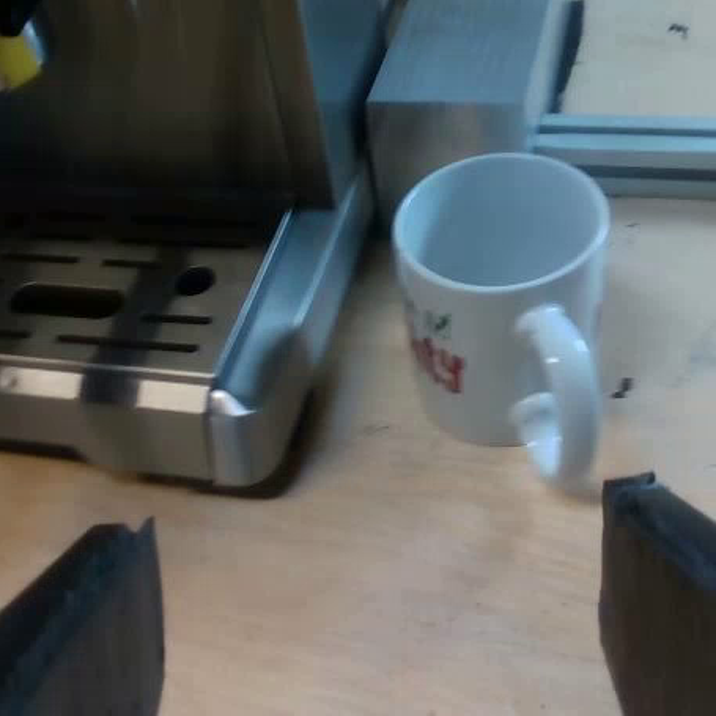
> Let me know whether the white mug exceeds 4.9 cm in width. (yes/no)
yes
> Compute the real length of the white mug. Give it in cm. Roughly is fine.
12 cm
> What depth does the camera see the espresso machine at (cm)? Roughly is fine.
42 cm
> distance from camera to the white mug (cm)? Roughly is fine.
35 cm
